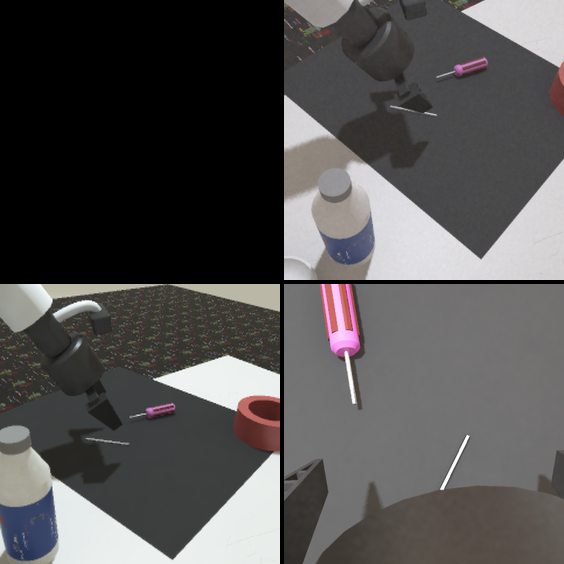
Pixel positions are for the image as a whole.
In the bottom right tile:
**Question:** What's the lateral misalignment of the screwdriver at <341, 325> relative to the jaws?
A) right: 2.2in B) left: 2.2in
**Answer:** B) left: 2.2in

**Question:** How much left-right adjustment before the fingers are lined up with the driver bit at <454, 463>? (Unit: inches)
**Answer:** Right: 0.6in.

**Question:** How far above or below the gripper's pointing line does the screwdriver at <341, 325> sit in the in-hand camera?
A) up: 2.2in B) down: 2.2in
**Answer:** A) up: 2.2in

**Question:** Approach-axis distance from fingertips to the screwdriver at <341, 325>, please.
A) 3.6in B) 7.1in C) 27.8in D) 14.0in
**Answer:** A) 3.6in

